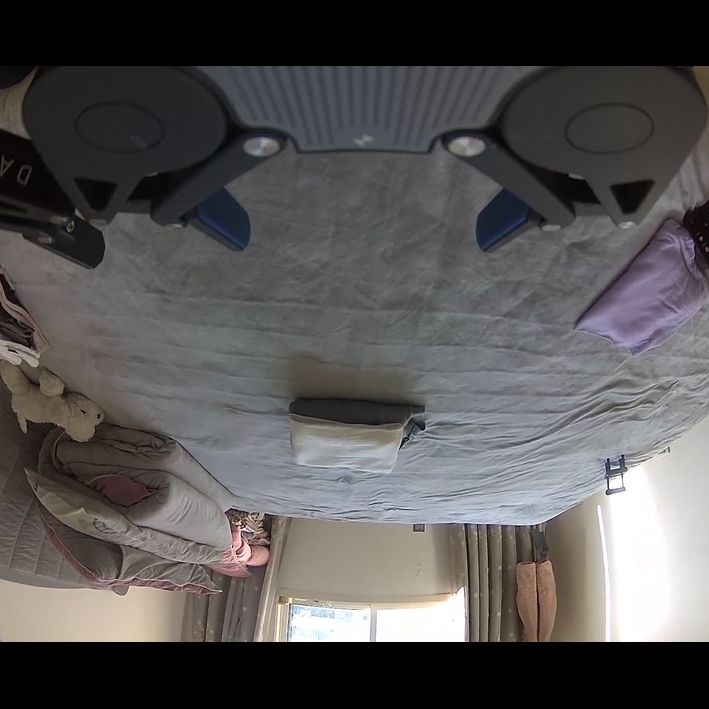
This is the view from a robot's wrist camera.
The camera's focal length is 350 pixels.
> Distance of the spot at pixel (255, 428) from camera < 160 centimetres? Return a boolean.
True
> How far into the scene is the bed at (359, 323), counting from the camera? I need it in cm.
The bed at (359, 323) appears at a camera distance of 42.2 centimetres.
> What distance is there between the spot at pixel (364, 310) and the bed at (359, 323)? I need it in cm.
From the spot at pixel (364, 310) to the bed at (359, 323) it is 2.4 centimetres.
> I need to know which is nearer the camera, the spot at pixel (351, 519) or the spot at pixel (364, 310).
Of the spot at pixel (351, 519) and the spot at pixel (364, 310), the shallower in depth is the spot at pixel (364, 310).
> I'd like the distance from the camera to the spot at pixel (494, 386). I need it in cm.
The distance from the camera to the spot at pixel (494, 386) comes out to 52.1 centimetres.
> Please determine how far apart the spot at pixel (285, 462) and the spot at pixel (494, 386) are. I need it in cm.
Going straight from the spot at pixel (285, 462) to the spot at pixel (494, 386) covers 57.9 centimetres.
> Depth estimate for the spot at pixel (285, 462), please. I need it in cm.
Relative to the camera, the spot at pixel (285, 462) sits at a depth of 87.5 centimetres.
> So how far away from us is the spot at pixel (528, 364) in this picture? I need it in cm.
From the lens, the spot at pixel (528, 364) is about 46.7 centimetres away.
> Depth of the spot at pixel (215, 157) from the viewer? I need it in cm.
The distance from the camera to the spot at pixel (215, 157) comes out to 6.2 centimetres.
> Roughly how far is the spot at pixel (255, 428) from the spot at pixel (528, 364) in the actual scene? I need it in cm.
The spot at pixel (255, 428) and the spot at pixel (528, 364) are 53.4 centimetres apart.
